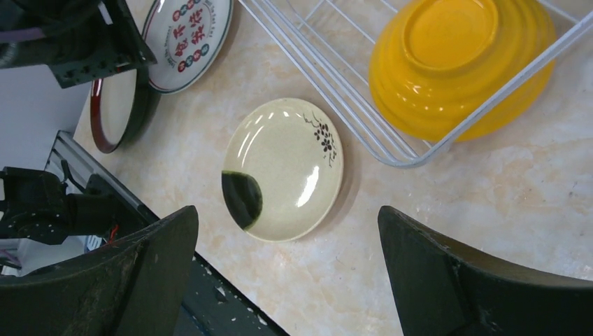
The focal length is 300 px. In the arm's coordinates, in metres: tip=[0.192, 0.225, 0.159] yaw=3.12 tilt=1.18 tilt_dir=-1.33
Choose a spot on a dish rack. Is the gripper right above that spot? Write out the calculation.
Dish rack: at (301, 22)
Where the gripper would land: (375, 225)
Offset right in the image ≈ -0.069 m
Offset up in the image ≈ 0.231 m
Image right, in the arm's axes = (cos(yaw), sin(yaw)) = (cos(3.12), sin(3.12)) = (-1.000, 0.022)
Image up, in the arm's axes = (-sin(yaw), cos(yaw)) = (-0.022, -1.000)
Move = offset right · image right + offset up · image up = -0.069 · (-1.000, 0.022) + 0.231 · (-0.022, -1.000) = (0.064, -0.233) m
Goal = tip + move = (0.192, 0.225) + (0.064, -0.233) = (0.256, -0.008) m
Length of the move = √(0.064² + (-0.233)²) = 0.242 m
Lined up (within 0.02 m)? 0.242 ≥ 0.02, so no
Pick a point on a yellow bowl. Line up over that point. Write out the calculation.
Yellow bowl: at (456, 45)
Where the gripper would land: (375, 225)
Offset right in the image ≈ 0.081 m
Offset up in the image ≈ 0.106 m
Image right, in the arm's axes = (cos(yaw), sin(yaw)) = (cos(3.12), sin(3.12)) = (-1.000, 0.022)
Image up, in the arm's axes = (-sin(yaw), cos(yaw)) = (-0.022, -1.000)
Move = offset right · image right + offset up · image up = 0.081 · (-1.000, 0.022) + 0.106 · (-0.022, -1.000) = (-0.083, -0.104) m
Goal = tip + move = (0.192, 0.225) + (-0.083, -0.104) = (0.109, 0.121) m
Length of the move = √((-0.083)² + (-0.104)²) = 0.133 m
Lined up already (within 0.02 m)? 0.133 ≥ 0.02, so no
